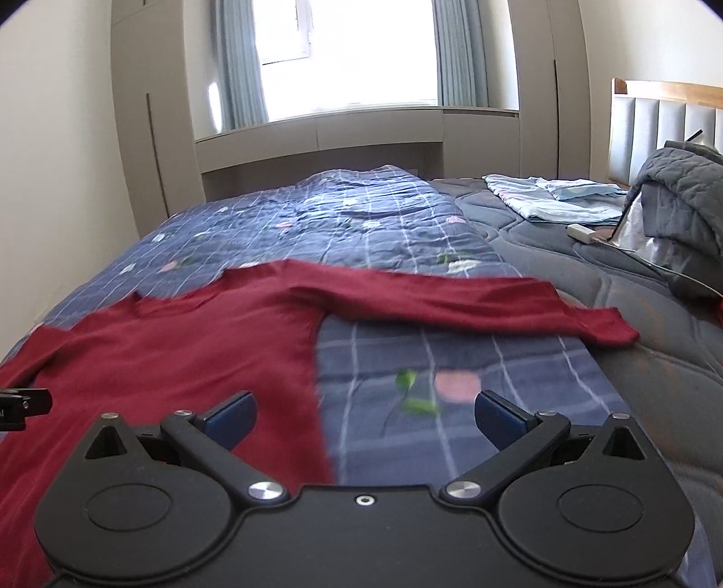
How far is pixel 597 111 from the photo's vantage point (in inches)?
54.97

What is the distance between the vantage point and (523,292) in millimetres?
358

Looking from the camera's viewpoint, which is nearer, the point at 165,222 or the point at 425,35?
the point at 165,222

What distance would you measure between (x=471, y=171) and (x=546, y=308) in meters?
1.612

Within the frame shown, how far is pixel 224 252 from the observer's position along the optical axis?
65.4 cm

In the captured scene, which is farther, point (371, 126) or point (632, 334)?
point (371, 126)

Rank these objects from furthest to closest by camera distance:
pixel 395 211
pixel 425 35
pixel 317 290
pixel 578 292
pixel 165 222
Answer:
pixel 425 35 > pixel 165 222 > pixel 395 211 > pixel 578 292 > pixel 317 290

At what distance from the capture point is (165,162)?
5.080 feet

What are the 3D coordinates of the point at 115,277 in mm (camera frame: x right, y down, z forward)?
(-585, -81, 622)

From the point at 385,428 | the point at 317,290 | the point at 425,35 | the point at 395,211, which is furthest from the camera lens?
the point at 425,35

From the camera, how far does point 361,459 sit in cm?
20.7

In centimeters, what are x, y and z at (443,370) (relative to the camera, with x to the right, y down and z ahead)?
(6.5, 5.0, 28.0)

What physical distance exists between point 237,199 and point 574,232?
1.151m

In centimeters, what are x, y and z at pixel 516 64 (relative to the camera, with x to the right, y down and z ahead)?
(82.7, -137.7, 136.6)

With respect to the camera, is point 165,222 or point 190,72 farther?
point 190,72

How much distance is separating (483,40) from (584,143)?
953mm

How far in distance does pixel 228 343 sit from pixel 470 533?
0.332 metres

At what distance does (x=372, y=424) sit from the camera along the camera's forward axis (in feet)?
0.771

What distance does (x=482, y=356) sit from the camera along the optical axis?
291 mm

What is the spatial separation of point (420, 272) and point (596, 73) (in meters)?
2.037

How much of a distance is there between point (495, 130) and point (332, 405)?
185.0 centimetres

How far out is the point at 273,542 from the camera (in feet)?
0.139

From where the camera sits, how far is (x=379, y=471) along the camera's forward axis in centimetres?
19.7
